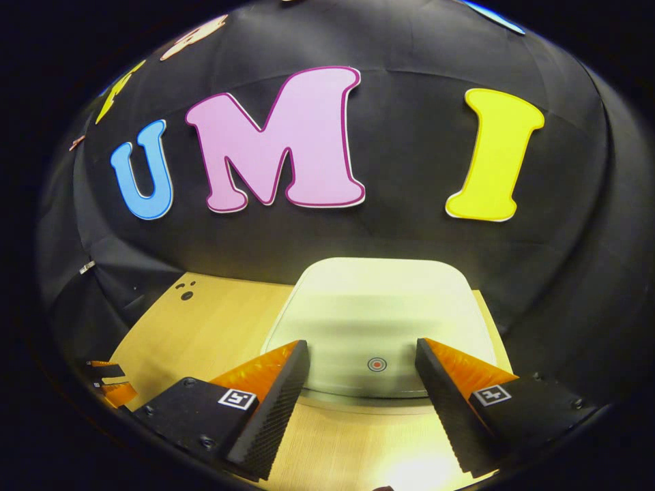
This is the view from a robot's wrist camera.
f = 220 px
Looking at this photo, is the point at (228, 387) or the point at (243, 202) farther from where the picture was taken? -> The point at (243, 202).
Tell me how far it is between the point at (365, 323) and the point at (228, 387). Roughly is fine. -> 5 inches.
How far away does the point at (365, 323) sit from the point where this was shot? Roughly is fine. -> 7 inches.
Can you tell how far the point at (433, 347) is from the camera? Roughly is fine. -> 5 inches.
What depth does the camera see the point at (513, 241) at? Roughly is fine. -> 14 inches.
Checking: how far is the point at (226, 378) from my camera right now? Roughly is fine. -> 3 inches.
